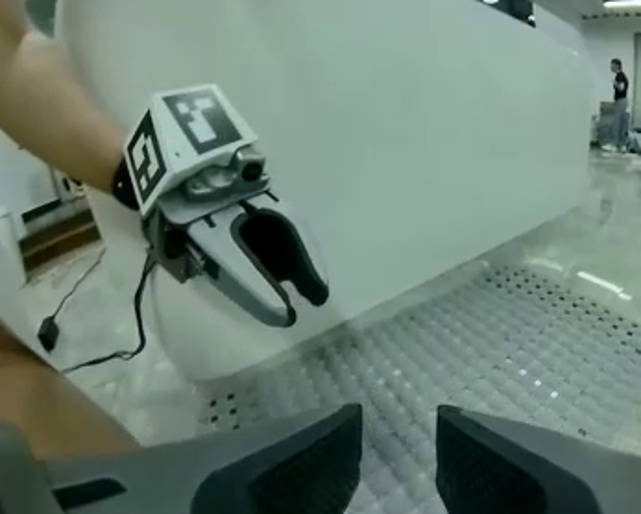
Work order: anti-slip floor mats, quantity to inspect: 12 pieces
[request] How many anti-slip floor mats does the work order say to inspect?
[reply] The work order says to inspect 12 pieces.
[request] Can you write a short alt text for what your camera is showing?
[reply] A hand-held gripper beside a large smooth white surface, seen from a second gripper above a textured floor covering.
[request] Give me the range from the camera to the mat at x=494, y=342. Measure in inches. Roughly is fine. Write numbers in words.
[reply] fourteen inches
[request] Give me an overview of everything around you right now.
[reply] A large, smooth white object with a curved edge fills much of the view, and a person's arm is next to a second gripper in front of it. Below is a translucent, bumpy mat on a shiny floor, with your own dark-tipped jaws in the foreground. Far off on the right, a person in a dark top is standing in a bright room.
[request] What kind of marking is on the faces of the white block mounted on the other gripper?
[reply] Black and white square fiducial markers
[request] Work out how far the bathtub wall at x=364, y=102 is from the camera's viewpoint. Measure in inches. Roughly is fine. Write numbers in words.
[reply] sixteen inches
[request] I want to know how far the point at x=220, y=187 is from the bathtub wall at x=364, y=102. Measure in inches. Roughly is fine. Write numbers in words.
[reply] twelve inches
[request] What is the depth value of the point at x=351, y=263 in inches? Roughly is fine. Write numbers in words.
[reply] nineteen inches
